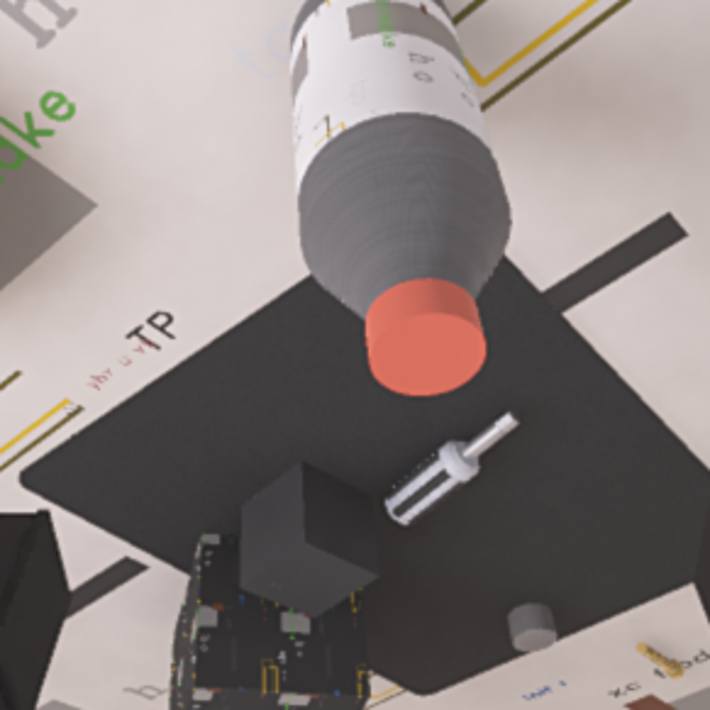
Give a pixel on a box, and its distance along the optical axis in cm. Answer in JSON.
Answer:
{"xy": [259, 679], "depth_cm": 52.4}

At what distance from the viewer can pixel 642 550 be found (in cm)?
62.7

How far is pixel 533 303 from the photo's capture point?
464mm

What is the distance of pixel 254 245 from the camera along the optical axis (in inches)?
16.87

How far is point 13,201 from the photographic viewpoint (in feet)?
1.320

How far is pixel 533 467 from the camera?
1.824ft

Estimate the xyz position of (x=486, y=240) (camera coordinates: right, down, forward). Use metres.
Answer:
(0.036, -0.032, 0.268)

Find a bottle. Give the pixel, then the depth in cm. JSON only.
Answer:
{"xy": [396, 174], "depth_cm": 26.0}

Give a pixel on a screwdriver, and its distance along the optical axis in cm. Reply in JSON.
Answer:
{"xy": [442, 474], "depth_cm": 52.0}

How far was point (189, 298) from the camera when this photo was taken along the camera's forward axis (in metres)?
0.448

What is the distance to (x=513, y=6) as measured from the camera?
35.6 centimetres

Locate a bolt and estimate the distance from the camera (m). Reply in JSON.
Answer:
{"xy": [662, 662], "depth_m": 0.724}

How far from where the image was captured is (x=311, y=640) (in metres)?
0.548

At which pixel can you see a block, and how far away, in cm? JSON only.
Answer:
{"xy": [308, 540], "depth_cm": 50.2}

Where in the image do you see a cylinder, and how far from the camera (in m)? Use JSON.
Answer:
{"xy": [533, 628], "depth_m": 0.650}
